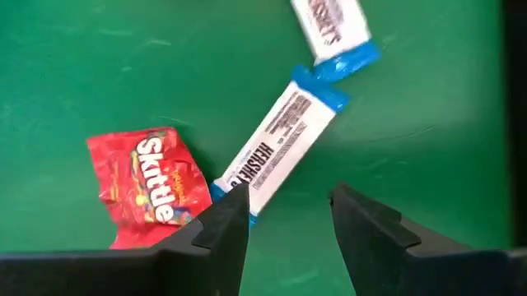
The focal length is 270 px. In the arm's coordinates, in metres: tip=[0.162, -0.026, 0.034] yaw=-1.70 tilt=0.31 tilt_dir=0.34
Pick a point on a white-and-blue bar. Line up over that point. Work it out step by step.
White-and-blue bar: at (280, 136)
Where the gripper would land: (297, 174)
Error right in the image: about -0.009 m
Error up in the image: about 0.022 m
Image right, in the arm's axes = (cos(yaw), sin(yaw)) = (cos(-1.70), sin(-1.70)) = (-0.129, -0.992)
Image up, in the arm's axes = (-sin(yaw), cos(yaw)) = (0.992, -0.129)
Move = error right * image right + error up * image up = -0.009 * (-0.129, -0.992) + 0.022 * (0.992, -0.129) = (0.023, 0.006) m
New position = tip + move = (0.162, -0.026) + (0.023, 0.006) = (0.185, -0.020) m
Distance to move = sqrt(0.023^2 + 0.006^2) = 0.024 m
Already lined up (within 0.02 m)? 0.024 >= 0.02, so no
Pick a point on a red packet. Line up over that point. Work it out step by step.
Red packet: at (149, 185)
Where the gripper would land: (297, 174)
Error right in the image: about -0.081 m
Error up in the image: about -0.004 m
Image right, in the arm's axes = (cos(yaw), sin(yaw)) = (cos(-1.70), sin(-1.70)) = (-0.129, -0.992)
Image up, in the arm's axes = (-sin(yaw), cos(yaw)) = (0.992, -0.129)
Move = error right * image right + error up * image up = -0.081 * (-0.129, -0.992) + (-0.004) * (0.992, -0.129) = (0.006, 0.081) m
New position = tip + move = (0.162, -0.026) + (0.006, 0.081) = (0.168, 0.055) m
Distance to move = sqrt(0.006^2 + 0.081^2) = 0.081 m
Already lined up (within 0.02 m)? 0.081 >= 0.02, so no
